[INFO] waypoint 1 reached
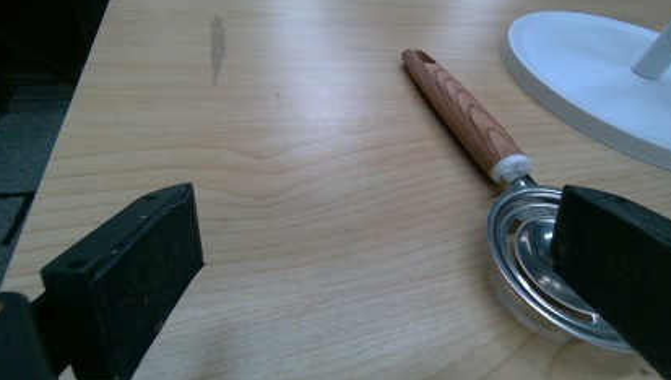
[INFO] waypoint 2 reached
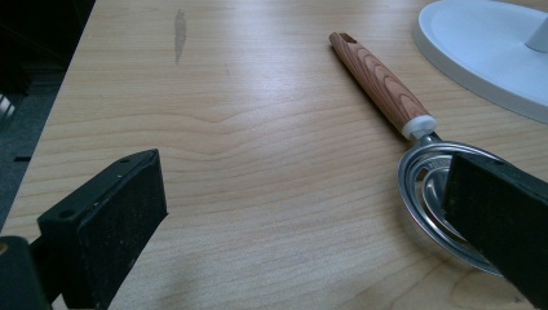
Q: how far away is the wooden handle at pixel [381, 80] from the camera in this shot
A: 17.7 cm.
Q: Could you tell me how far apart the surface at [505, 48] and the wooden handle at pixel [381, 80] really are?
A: 15.7 cm.
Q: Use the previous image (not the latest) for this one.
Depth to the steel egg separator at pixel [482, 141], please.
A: 17.1 cm.
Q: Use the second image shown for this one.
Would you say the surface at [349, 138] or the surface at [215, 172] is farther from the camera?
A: The surface at [349, 138].
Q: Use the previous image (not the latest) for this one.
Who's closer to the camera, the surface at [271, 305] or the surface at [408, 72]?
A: The surface at [271, 305].
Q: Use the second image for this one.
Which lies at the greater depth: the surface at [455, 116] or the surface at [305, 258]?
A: The surface at [455, 116].
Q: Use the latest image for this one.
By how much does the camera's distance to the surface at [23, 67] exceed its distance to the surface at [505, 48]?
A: 78.8 cm.
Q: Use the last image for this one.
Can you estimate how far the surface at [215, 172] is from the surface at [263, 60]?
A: 11.1 cm.
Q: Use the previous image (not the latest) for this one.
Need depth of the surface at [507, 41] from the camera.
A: 27.0 cm.
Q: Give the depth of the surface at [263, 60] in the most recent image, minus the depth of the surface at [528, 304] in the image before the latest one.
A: 9.1 cm.
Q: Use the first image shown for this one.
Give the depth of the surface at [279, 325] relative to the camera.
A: 11.9 cm.
